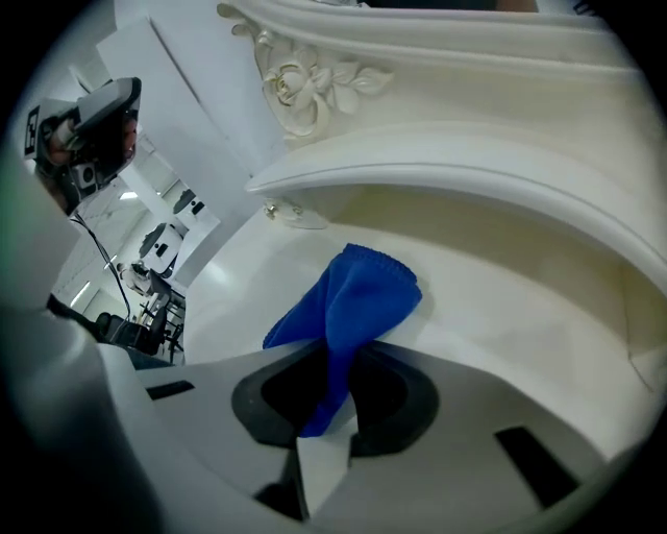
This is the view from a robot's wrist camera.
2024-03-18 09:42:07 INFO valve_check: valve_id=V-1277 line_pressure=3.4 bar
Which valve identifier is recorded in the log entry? The recorded valve identifier is V-1277.
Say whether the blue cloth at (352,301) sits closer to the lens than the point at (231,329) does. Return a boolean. True
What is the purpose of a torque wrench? A torque wrench is used to tighten a fastener to a specified torque.
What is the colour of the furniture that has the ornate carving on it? The furniture is cream or off-white.
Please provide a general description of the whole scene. A gripper holds a piece of blue fabric in front of a pale, curved piece of furniture with ornate carving. A bright room with white walls, ceiling lights and assorted equipment is visible in the background on the left. The corners of the image are dark.
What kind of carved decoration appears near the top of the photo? The carved decoration is a raised floral design with a flower and leaves.
